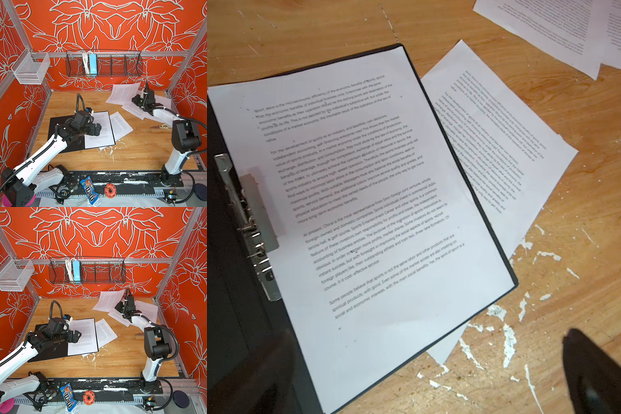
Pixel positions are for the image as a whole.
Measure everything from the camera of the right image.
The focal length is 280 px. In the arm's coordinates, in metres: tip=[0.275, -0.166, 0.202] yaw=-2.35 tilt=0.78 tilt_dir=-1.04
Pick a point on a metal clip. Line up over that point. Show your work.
Metal clip: pixel (249, 213)
Going straight down, the gripper lands at: (375, 299)
Gap right in the image ≈ -0.120 m
Gap up in the image ≈ 0.074 m
Image right, in the arm's axes = (cos(yaw), sin(yaw)) = (cos(-2.35), sin(-2.35)) = (-0.703, -0.711)
Image up, in the arm's axes = (-sin(yaw), cos(yaw)) = (0.711, -0.703)
Move = gap right × image right + gap up × image up = -0.120 × (-0.703, -0.711) + 0.074 × (0.711, -0.703) = (0.137, 0.033) m
New position = tip + move = (0.275, -0.166) + (0.137, 0.033) = (0.412, -0.133) m
Length of the move = √(0.137² + 0.033²) = 0.141 m
Lined up before the move (within 0.02 m)? 0.141 ≥ 0.02, so no
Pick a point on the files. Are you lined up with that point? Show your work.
Files: pixel (367, 205)
Going straight down, the gripper lands at: (375, 299)
Gap right in the image ≈ -0.011 m
Gap up in the image ≈ 0.087 m
Image right, in the arm's axes = (cos(yaw), sin(yaw)) = (cos(-2.35), sin(-2.35)) = (-0.703, -0.711)
Image up, in the arm's axes = (-sin(yaw), cos(yaw)) = (0.711, -0.703)
Move = gap right × image right + gap up × image up = -0.011 × (-0.703, -0.711) + 0.087 × (0.711, -0.703) = (0.070, -0.053) m
New position = tip + move = (0.275, -0.166) + (0.070, -0.053) = (0.345, -0.219) m
Length of the move = √(0.070² + (-0.053)²) = 0.088 m
Lined up (within 0.02 m)? 0.088 ≥ 0.02, so no
